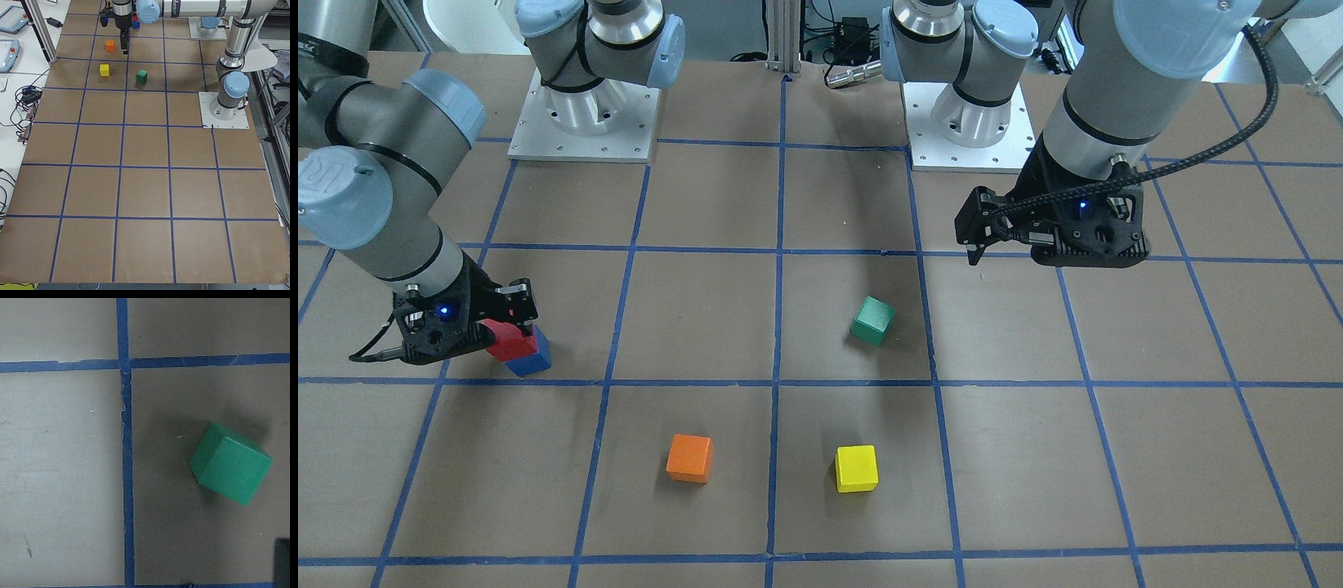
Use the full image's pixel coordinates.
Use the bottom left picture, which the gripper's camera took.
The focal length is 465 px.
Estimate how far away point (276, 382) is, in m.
0.443
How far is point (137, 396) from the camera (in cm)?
44.8
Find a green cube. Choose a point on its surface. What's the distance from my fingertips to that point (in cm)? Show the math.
Where the fingertips would meet: at (127, 551), depth ≈ 16.0 cm
Green cube: at (230, 463), depth ≈ 40.7 cm
Forward = object depth − fingertip depth = 40.7 − 16.0 = 24.7 cm
Right of the fingertips ≈ 10.8 cm
Down from the fingertips ≈ 1.2 cm
Total distance = √(forward² + right² + down²) = √(24.7² + 10.8² + 1.2²) = 27.0 cm
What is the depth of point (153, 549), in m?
0.478
